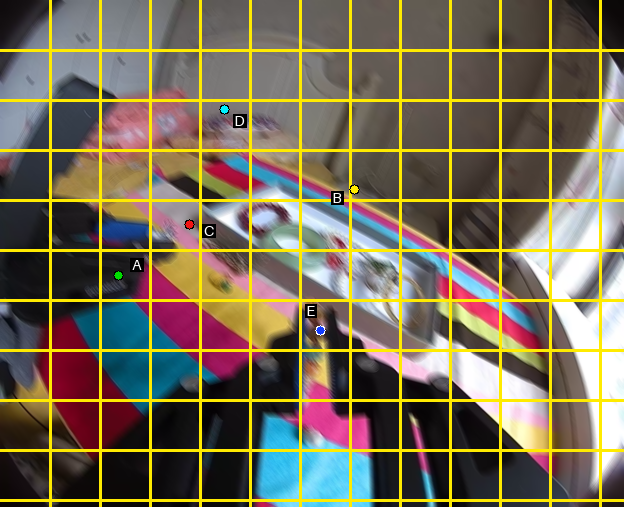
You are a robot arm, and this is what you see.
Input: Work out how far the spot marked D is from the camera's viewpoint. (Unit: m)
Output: 1.245 metres.
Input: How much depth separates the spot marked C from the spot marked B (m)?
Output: About 0.754 metres further away.
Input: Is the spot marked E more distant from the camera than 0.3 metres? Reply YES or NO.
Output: NO
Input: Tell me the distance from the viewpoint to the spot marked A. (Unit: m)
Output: The depth is 0.092 metres.
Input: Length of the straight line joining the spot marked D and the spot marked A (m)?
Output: They're about 1.568 metres apart.
